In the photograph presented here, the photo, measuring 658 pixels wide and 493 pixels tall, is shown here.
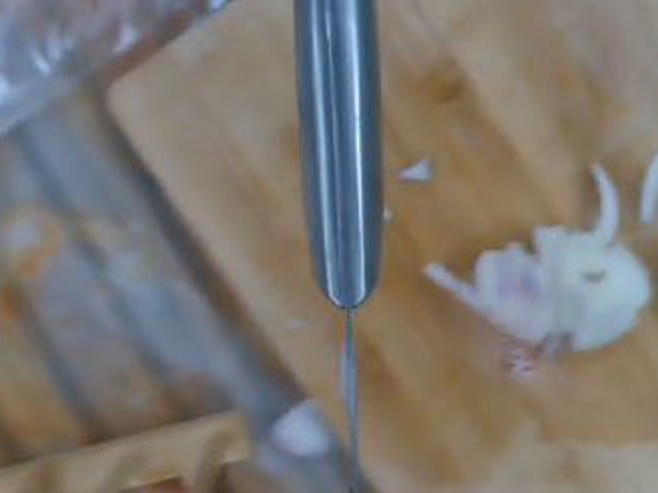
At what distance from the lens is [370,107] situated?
0.534ft

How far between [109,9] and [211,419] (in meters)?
0.189

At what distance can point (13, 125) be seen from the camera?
0.421 m

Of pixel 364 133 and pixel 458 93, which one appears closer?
pixel 364 133

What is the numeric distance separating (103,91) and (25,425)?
0.536ft

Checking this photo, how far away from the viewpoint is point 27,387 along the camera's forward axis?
43.7 cm

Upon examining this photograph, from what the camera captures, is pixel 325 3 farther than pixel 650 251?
No

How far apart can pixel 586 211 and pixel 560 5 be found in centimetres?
9.0

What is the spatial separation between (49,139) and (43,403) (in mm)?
125

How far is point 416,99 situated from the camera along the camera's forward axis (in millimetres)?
396

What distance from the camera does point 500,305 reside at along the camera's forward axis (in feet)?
1.248

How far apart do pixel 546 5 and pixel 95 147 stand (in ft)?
0.693

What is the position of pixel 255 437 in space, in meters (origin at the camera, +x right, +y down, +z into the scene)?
(-0.035, 0.092, 0.434)

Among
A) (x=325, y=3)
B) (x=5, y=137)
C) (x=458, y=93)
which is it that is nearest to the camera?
(x=325, y=3)

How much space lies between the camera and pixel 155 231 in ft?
1.396

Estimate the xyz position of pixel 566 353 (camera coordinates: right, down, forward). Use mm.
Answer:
(108, 49, 405)

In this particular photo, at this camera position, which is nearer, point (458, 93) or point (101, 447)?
point (458, 93)

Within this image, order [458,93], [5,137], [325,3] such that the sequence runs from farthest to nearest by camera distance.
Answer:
[5,137] > [458,93] > [325,3]

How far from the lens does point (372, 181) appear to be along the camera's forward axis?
0.166 meters

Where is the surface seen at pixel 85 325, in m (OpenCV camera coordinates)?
(-0.115, 0.038, 0.432)

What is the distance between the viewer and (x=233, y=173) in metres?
0.404

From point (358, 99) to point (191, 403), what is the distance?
300 millimetres

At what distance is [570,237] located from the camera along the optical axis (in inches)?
14.94
